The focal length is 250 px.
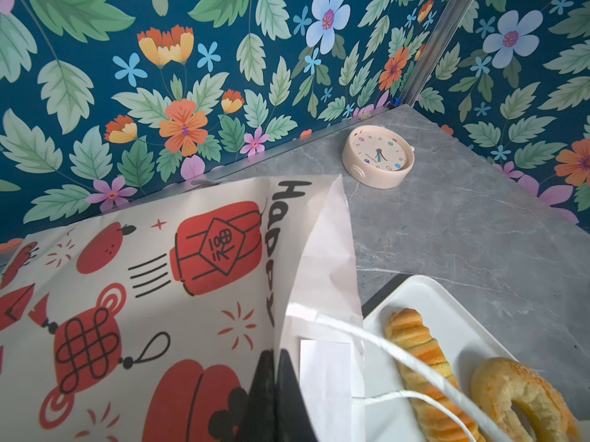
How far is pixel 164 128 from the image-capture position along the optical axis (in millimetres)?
330

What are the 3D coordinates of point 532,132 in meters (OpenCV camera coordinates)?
(0.490, -0.171, 0.554)

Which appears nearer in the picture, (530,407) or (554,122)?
(530,407)

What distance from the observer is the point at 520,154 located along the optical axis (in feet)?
1.906

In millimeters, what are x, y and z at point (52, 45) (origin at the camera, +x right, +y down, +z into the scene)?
(-225, -152, 214)

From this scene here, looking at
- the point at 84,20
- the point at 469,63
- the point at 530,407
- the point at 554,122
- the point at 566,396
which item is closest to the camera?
the point at 84,20

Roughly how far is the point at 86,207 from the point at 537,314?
2.155 feet

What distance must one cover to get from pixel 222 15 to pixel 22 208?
1.067ft

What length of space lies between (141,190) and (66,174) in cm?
9.3

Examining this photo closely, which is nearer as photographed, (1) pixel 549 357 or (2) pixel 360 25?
(1) pixel 549 357

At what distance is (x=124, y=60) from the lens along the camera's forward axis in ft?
0.838

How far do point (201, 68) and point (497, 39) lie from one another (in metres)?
0.594

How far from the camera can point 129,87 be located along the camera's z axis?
0.899 ft

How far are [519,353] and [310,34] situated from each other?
506mm

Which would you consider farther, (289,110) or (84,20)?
(289,110)

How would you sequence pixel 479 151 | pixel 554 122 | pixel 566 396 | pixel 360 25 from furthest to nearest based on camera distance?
pixel 479 151 → pixel 554 122 → pixel 360 25 → pixel 566 396

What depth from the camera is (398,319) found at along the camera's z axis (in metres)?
0.303

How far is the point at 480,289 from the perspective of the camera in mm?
383

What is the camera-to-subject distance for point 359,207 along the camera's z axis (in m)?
0.429

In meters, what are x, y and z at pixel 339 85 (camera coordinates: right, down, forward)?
(0.085, -0.252, 0.502)

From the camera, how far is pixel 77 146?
275mm

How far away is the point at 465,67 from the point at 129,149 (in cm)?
70.2

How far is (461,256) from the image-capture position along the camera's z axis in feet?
1.350
